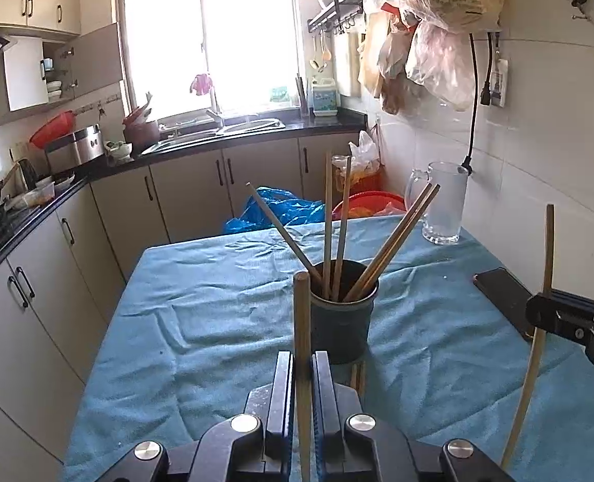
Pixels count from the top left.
Tell me the distance from the camera to the blue cloth at (214, 328).
Answer:
42.7 cm
what is distance between the spot at pixel (95, 289) and the dark holder cup at (340, 322)
Answer:
145.7 cm
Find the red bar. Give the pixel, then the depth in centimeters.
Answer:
not visible
